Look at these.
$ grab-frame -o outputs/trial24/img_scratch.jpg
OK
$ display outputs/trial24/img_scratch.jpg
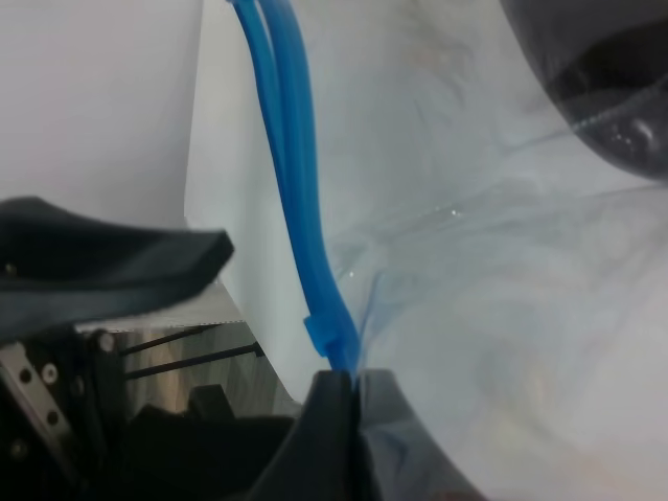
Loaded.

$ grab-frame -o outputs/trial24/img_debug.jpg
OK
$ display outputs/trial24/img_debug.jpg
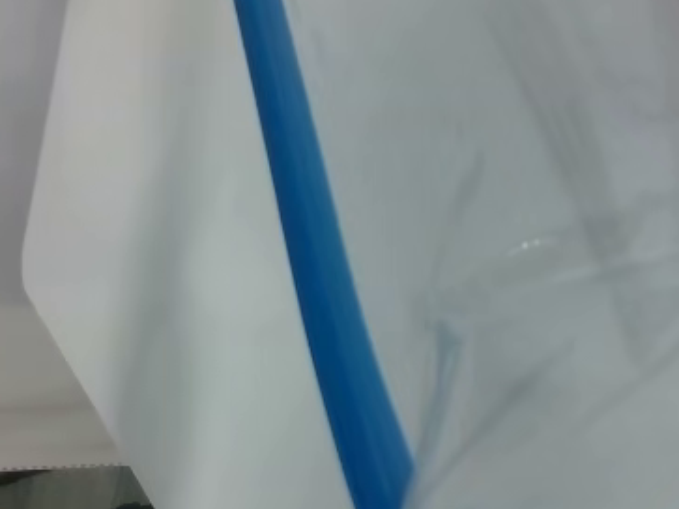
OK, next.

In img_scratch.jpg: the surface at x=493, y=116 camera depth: 328 mm
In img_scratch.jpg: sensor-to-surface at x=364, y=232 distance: 441 mm
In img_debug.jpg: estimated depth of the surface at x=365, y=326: 450 mm
